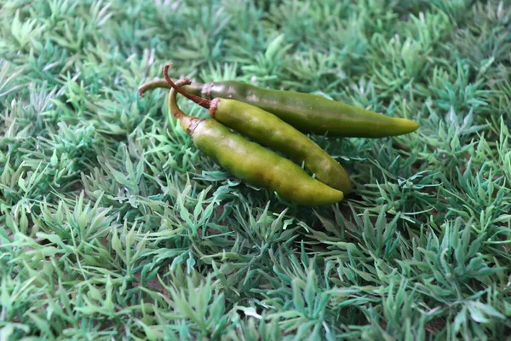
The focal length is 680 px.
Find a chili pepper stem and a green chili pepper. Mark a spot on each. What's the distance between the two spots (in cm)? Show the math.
Chili pepper stem: pixel (179, 113), depth: about 29.9 cm
Green chili pepper: pixel (302, 110), depth: about 29.7 cm
Offset in the image plane: about 5.4 cm
Depth offset = 29.9 - 29.7 = 0.2 cm
Straight-line distance = sqrt(offset in the image plane^2 + depth offset^2) = sqrt(5.4^2 + 0.2^2) = 5.4 cm
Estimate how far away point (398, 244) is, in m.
0.268
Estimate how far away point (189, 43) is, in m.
0.366
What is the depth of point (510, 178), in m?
0.279
